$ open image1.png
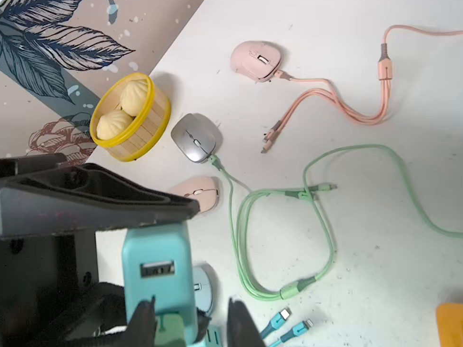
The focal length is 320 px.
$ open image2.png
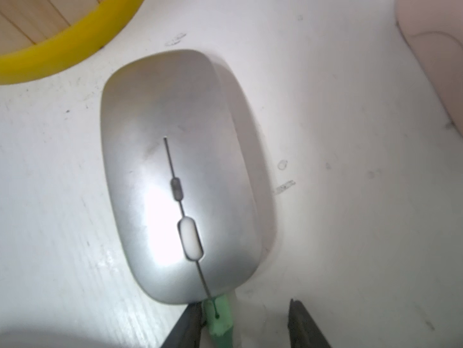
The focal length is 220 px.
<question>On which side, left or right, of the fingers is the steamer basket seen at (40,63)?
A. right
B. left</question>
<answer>B</answer>
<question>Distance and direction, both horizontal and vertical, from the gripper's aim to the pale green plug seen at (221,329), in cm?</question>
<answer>1.1 cm to the left / 0.0 cm down</answer>
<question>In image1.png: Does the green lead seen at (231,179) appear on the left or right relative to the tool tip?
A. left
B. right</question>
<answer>B</answer>
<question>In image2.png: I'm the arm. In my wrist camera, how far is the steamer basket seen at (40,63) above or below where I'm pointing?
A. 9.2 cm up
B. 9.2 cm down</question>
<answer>A</answer>
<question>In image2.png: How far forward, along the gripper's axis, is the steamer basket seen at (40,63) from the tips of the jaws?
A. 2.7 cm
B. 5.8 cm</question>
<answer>B</answer>
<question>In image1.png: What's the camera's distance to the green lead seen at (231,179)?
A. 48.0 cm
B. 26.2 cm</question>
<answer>A</answer>
